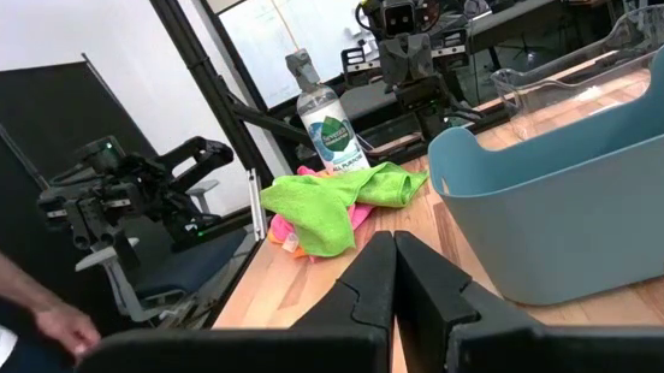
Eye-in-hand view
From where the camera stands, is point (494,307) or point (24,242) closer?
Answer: Between point (494,307) and point (24,242), the one closer to the camera is point (494,307).
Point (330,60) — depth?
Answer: The depth at point (330,60) is 343 cm.
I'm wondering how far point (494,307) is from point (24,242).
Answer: Taking depth into account, point (24,242) and point (494,307) are 233 cm apart.
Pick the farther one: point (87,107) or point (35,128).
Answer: For point (87,107) versus point (35,128), the deeper object is point (87,107).
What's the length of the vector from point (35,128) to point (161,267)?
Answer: distance from point (35,128) to point (161,267) is roughly 103 cm
